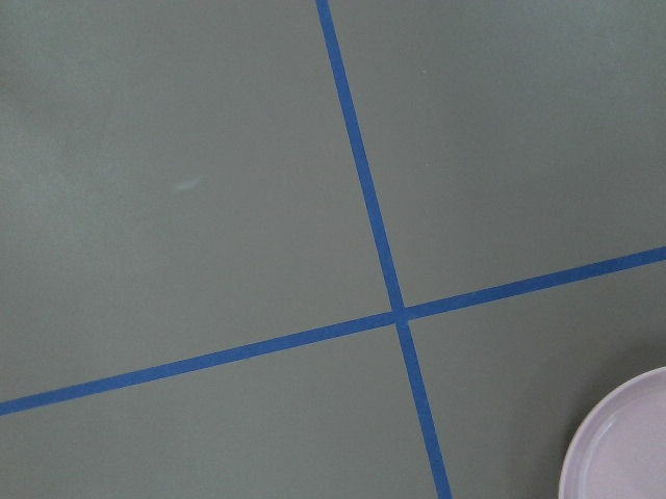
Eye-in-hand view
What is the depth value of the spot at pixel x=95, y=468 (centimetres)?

38.3

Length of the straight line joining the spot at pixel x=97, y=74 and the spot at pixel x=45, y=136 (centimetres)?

6.9

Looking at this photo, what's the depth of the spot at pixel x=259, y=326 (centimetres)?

38.4

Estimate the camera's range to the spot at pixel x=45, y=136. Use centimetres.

41.0

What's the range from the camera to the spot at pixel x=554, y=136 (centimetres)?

38.1

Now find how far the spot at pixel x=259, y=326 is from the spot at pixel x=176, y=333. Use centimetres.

6.8

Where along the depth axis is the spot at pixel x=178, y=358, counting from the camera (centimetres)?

38.6

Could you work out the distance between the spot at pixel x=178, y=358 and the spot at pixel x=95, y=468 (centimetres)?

10.9

